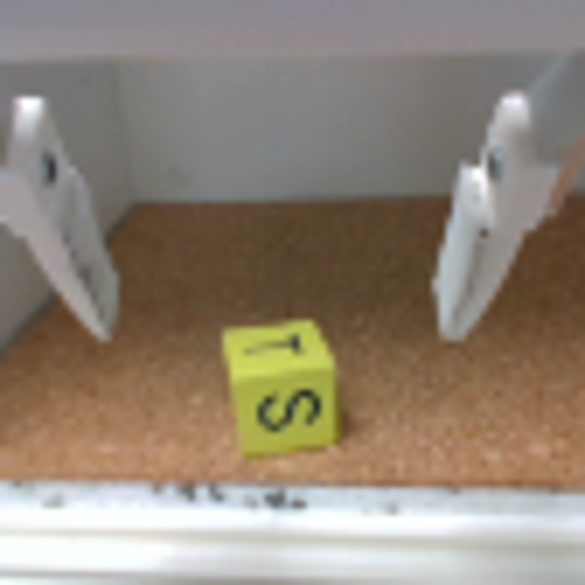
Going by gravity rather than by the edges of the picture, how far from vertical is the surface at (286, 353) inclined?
around 89°
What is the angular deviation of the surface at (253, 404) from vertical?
around 3°
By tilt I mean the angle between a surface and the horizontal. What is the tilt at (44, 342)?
around 0°
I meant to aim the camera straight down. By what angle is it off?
around 65°
